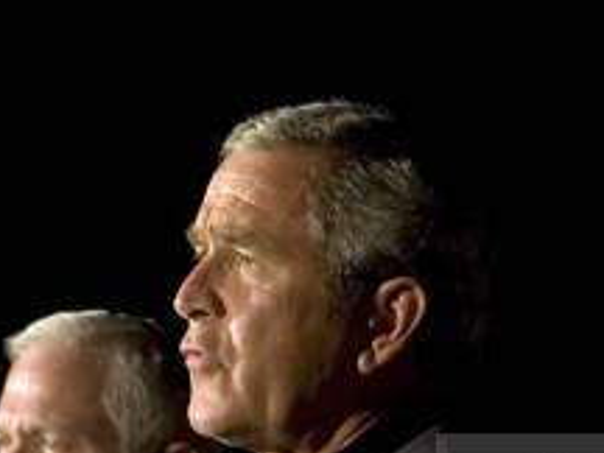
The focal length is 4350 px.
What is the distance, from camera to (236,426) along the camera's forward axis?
504cm

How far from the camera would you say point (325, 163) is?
5.19m

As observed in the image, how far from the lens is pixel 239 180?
17.2 ft

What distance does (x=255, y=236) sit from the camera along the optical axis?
514 cm

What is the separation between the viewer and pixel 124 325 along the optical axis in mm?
7196

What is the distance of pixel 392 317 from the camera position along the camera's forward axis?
5046 mm

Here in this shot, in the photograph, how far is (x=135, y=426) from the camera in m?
7.09

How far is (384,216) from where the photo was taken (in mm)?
5108

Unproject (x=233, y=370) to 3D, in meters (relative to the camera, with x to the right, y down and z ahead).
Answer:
(-0.08, 0.17, 5.05)

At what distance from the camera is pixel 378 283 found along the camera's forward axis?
5.06 m
